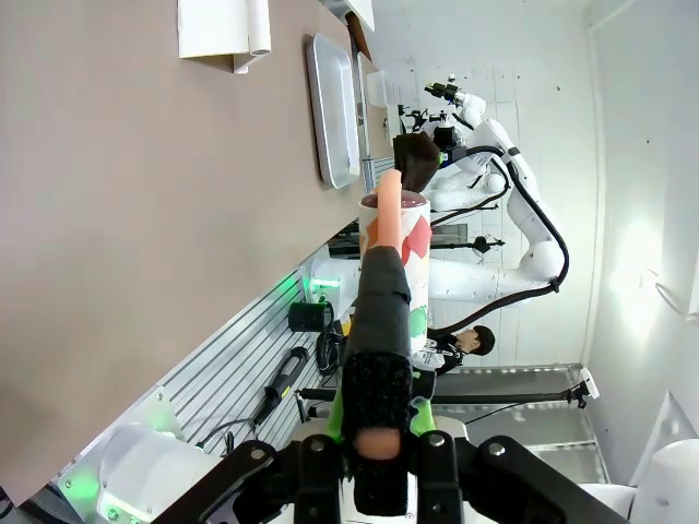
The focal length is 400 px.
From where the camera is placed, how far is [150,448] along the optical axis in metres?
0.427

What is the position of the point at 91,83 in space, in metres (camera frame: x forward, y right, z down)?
(0.269, -0.227, -0.162)

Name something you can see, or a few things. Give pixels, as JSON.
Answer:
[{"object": "white printed bottle", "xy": [415, 271]}]

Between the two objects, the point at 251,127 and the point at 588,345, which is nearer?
the point at 251,127

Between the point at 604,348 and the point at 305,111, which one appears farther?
the point at 604,348

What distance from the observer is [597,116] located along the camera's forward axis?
10.903ft

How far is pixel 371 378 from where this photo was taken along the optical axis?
0.332 ft

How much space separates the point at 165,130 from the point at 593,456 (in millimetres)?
4038

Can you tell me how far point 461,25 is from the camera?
11.513 feet

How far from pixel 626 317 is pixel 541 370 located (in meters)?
1.492

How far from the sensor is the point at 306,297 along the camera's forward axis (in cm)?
111.5

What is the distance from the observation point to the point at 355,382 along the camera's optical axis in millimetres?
102

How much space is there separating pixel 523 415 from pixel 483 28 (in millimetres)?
4024

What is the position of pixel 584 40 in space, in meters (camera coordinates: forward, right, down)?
(3.127, 2.439, -2.356)

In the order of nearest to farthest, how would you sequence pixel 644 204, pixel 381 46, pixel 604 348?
pixel 644 204 → pixel 604 348 → pixel 381 46

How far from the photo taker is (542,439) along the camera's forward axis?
3270mm

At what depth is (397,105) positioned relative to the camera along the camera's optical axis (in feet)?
9.451

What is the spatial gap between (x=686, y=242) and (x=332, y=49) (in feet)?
8.921
